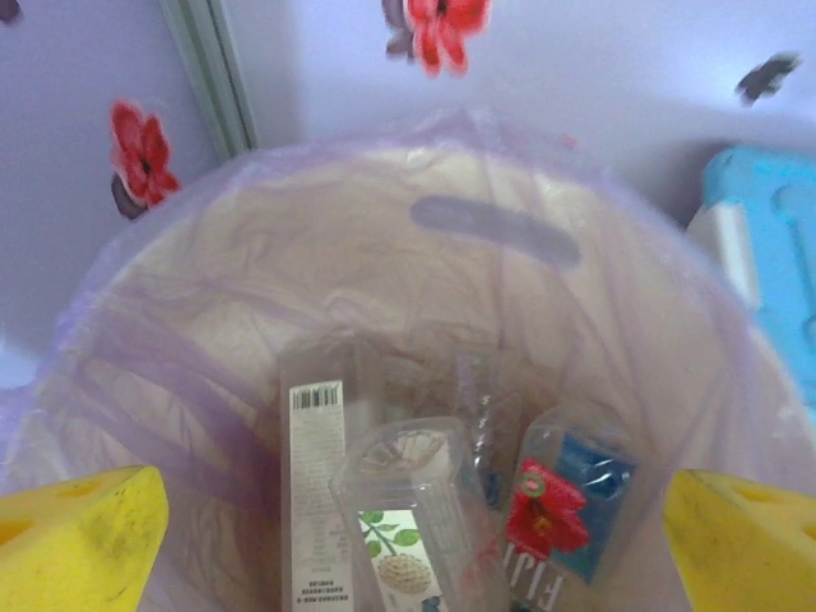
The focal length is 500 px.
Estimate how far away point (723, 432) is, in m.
0.176
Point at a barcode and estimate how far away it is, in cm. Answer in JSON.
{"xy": [327, 394], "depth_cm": 28.6}
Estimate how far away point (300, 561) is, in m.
0.258
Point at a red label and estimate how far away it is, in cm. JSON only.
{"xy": [545, 522], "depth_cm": 25.6}
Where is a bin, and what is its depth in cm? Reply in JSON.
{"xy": [466, 226], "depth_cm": 24.7}
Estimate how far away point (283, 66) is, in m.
0.468
